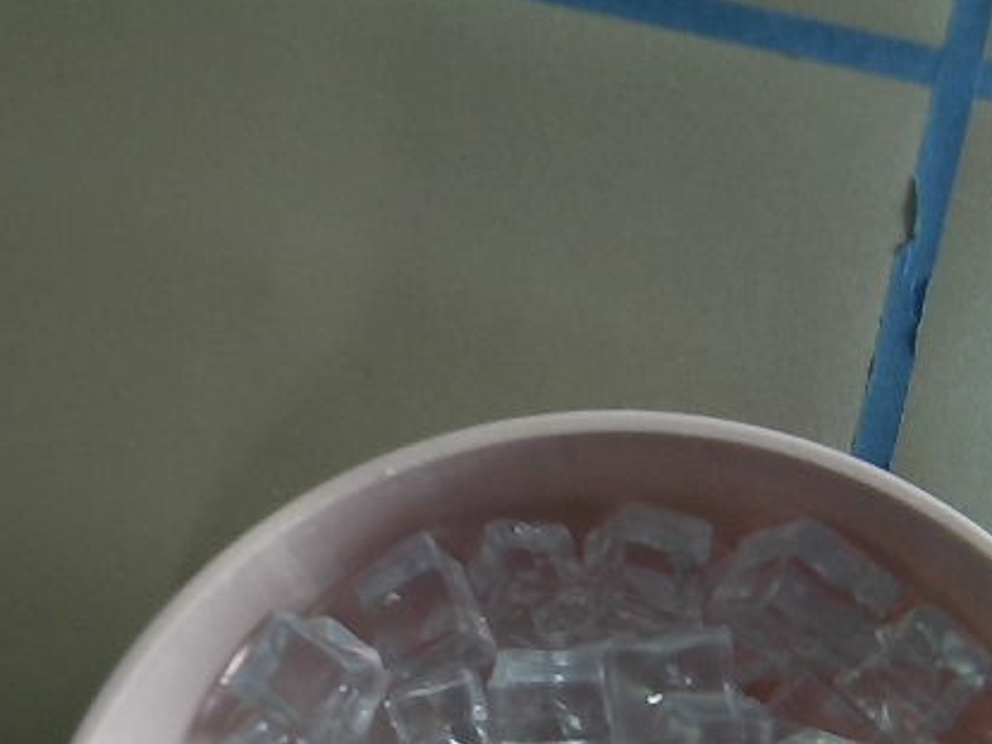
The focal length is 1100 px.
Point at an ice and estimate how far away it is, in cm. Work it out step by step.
Pixel: (421, 608)
Opposite edges: (394, 549), (444, 666)
Span in the image = sqrt((444 - 394)^2 + (666 - 549)^2) = 127 px
Physical span ≈ 2.6 cm
Depth = focal length * physical span / span in the image = 1100 * 2.6 / 127 = 22.5 cm
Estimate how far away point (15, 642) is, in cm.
28.5
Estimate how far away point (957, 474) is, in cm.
27.9
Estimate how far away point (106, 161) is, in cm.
28.6
